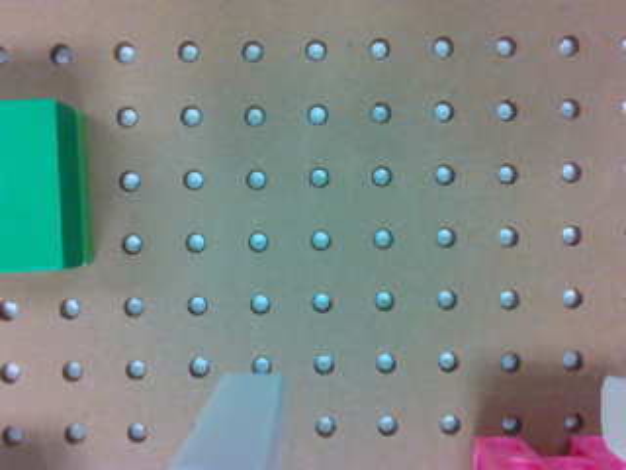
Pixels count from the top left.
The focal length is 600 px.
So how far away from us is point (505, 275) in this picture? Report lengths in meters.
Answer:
Estimated at 0.245 m.
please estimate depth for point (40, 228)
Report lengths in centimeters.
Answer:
About 21.7 cm from the camera.
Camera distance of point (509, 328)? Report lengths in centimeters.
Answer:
I'd say 24.6 cm.
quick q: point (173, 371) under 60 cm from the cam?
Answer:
yes
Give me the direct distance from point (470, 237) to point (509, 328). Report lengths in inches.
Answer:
Approximately 1.6 in.
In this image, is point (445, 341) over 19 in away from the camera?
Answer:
no
